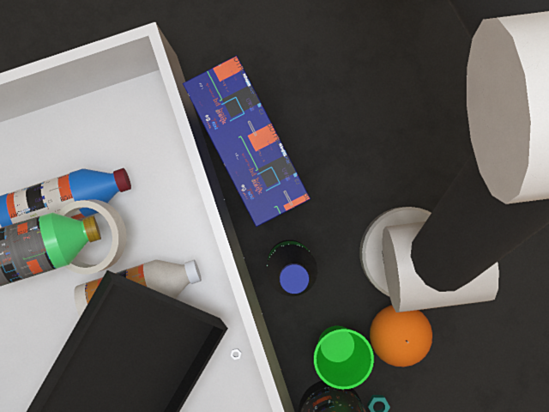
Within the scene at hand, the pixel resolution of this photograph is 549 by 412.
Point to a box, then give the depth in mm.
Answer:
(246, 141), 713 mm

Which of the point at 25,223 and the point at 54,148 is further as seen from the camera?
the point at 54,148

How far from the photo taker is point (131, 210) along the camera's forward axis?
94.0 centimetres

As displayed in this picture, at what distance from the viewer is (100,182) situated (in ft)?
2.918

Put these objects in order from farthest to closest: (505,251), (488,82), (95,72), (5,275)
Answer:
1. (95,72)
2. (5,275)
3. (505,251)
4. (488,82)

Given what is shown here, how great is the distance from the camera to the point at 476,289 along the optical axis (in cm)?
71.5

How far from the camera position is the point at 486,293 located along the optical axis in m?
0.721

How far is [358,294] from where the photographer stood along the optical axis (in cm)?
94.2

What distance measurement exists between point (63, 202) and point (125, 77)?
187 mm

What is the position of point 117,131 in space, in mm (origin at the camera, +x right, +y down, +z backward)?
(-216, -102, -940)

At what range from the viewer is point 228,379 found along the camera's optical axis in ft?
3.082

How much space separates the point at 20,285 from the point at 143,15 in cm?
40.6

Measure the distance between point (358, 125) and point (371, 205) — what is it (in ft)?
0.364

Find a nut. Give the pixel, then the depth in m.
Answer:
(378,398), 0.929 m

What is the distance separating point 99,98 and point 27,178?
5.83 inches

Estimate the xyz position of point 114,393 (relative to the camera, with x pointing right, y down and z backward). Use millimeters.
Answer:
(-193, 226, -828)

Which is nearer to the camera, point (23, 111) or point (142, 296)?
point (142, 296)

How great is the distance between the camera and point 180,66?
943 millimetres

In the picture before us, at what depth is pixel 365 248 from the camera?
908 mm
